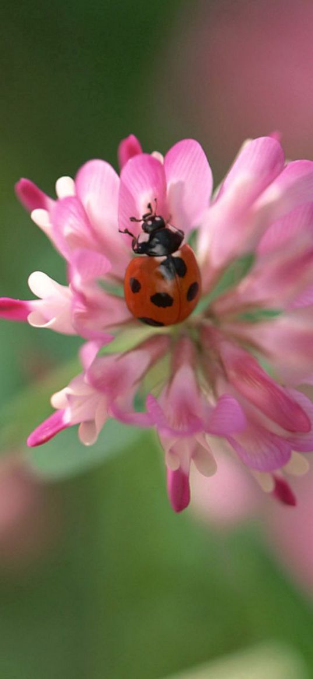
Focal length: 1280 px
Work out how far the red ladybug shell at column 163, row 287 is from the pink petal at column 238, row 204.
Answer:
0.4 inches
